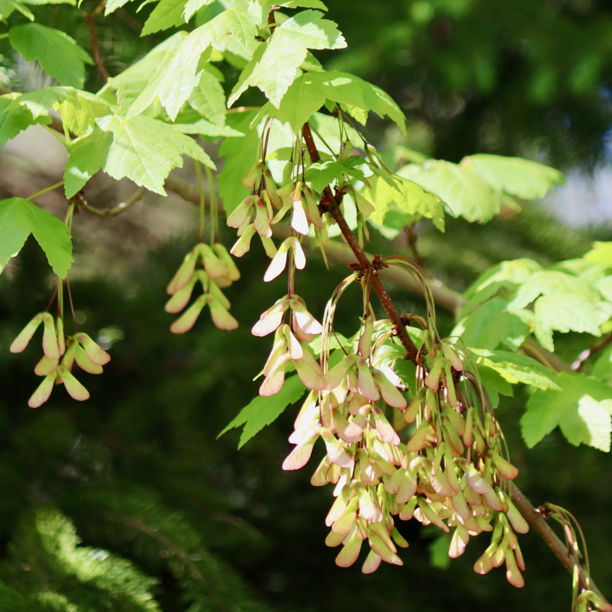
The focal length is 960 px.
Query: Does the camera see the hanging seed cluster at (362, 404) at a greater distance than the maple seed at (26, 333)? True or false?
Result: false
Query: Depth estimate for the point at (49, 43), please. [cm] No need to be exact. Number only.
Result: 45
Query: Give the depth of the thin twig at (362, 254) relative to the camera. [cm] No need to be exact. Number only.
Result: 36
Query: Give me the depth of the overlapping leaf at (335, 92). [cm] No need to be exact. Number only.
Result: 36
